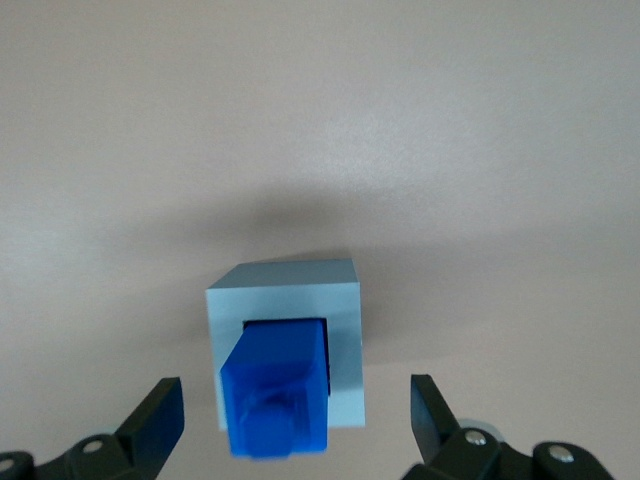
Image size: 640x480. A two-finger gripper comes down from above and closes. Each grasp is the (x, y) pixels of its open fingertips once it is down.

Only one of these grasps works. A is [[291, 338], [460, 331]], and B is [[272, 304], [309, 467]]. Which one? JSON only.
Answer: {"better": "B", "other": "finger_hits_object"}

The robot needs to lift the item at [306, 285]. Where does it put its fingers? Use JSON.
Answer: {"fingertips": [[189, 378], [365, 373]]}

